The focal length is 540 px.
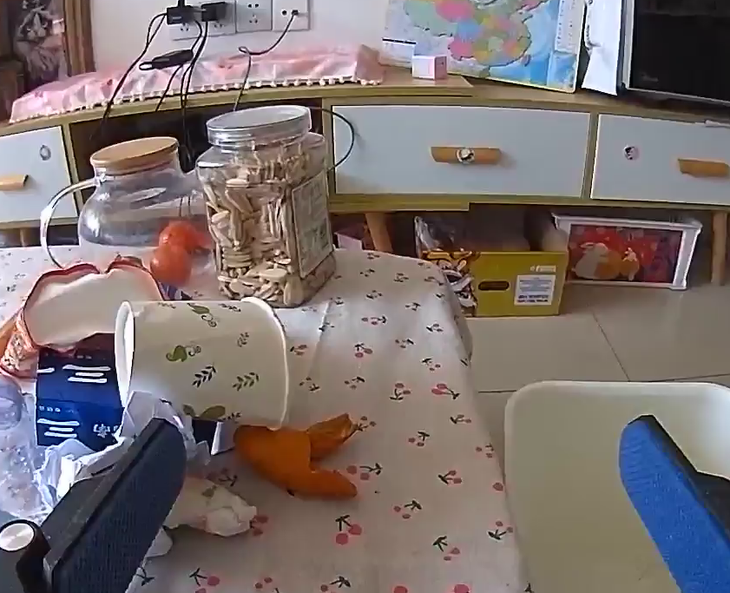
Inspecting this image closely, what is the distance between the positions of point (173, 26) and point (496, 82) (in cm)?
74.8

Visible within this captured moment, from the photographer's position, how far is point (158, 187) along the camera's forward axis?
0.439 metres

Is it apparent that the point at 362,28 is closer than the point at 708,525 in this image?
No

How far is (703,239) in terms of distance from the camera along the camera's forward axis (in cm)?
104.7

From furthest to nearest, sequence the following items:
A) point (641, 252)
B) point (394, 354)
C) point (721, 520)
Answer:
point (641, 252) → point (394, 354) → point (721, 520)

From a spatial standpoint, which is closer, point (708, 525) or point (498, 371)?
point (708, 525)

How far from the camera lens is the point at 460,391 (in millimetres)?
344

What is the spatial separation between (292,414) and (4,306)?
0.337 m

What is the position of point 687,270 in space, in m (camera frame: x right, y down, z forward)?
(0.702, -0.052, 1.017)

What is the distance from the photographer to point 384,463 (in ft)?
0.947

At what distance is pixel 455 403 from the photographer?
0.334 metres

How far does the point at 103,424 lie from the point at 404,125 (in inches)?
30.55

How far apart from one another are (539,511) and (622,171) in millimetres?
707

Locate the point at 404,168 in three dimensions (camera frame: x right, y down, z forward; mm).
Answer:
(71, -231, 945)

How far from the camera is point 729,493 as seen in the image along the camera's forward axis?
2.79 inches

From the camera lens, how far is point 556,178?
93.3cm

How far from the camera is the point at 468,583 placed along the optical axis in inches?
8.64

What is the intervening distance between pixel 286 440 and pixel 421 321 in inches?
6.95

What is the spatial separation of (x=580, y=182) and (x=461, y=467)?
80.0 centimetres

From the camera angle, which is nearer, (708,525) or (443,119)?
(708,525)

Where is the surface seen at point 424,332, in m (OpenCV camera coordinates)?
(0.045, 0.028, 0.403)

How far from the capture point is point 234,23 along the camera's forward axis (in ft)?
3.556

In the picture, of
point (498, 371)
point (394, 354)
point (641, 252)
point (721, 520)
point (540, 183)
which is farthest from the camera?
point (641, 252)
